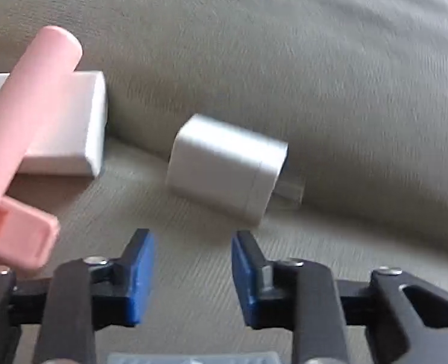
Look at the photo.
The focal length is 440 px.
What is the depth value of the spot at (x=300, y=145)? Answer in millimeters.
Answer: Looks like 206 millimeters.
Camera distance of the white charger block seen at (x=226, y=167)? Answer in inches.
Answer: Depth: 8 inches.
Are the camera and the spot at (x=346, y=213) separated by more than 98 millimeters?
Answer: Yes.
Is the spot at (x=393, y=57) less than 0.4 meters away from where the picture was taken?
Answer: Yes.
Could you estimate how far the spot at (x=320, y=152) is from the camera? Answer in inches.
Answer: I'd estimate 8 inches.
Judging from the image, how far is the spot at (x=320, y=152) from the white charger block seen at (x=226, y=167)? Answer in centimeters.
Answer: 5 centimeters
